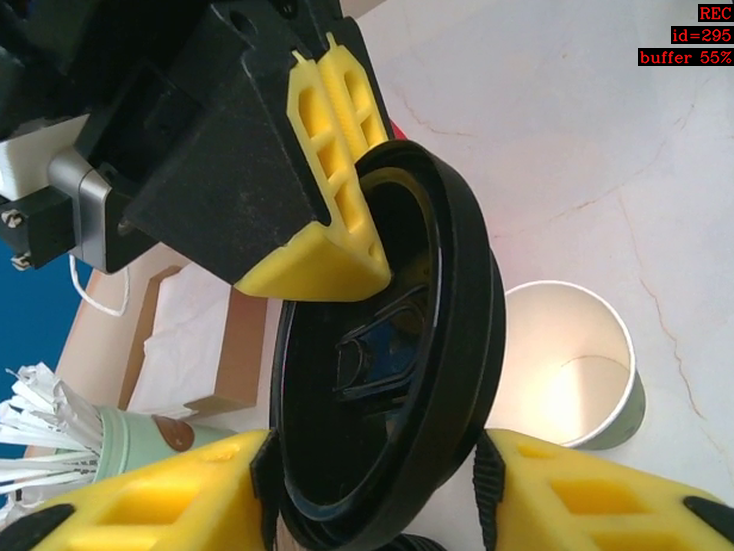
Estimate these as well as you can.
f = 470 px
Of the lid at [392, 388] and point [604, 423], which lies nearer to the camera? The lid at [392, 388] sits closer.
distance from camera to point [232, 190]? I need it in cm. Estimated at 10.2 centimetres.
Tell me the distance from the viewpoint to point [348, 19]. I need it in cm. The depth is 12.8 centimetres.
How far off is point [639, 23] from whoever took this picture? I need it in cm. Estimated at 40.5 centimetres.
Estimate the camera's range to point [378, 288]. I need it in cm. About 12.9 centimetres.
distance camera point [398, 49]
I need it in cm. Point [398, 49] sits about 62.0 centimetres away.
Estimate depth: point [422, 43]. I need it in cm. It's 59.1 centimetres away.
